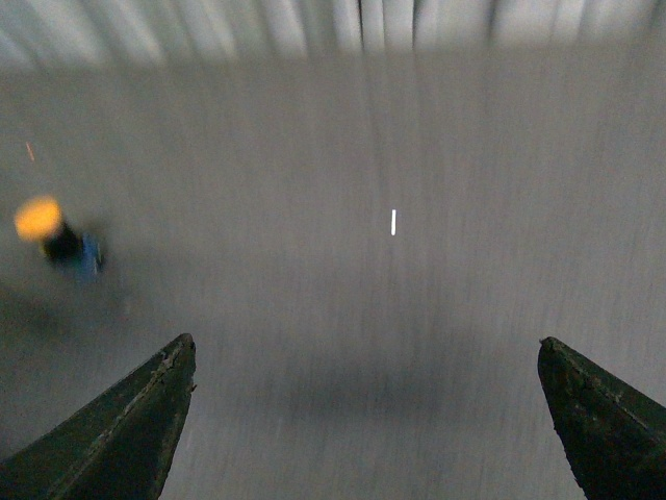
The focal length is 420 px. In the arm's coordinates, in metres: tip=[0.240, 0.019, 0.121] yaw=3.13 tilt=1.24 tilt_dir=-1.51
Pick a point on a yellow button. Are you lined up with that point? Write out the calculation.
Yellow button: pixel (37, 219)
Where the gripper would land if lowered vertically: (401, 498)
Offset right in the picture: about -0.284 m
Offset up in the picture: about 0.199 m
Picture right, in the arm's axes = (cos(yaw), sin(yaw)) = (cos(3.13), sin(3.13)) = (-1.000, 0.012)
Picture up, in the arm's axes = (-sin(yaw), cos(yaw)) = (-0.012, -1.000)
Move = offset right * picture right + offset up * picture up = -0.284 * (-1.000, 0.012) + 0.199 * (-0.012, -1.000) = (0.282, -0.202) m
Target = tip + move = (0.240, 0.019) + (0.282, -0.202) = (0.522, -0.183) m
Distance to move = sqrt(0.282^2 + (-0.202)^2) = 0.347 m
Lined up (within 0.02 m)? 0.347 >= 0.02, so no
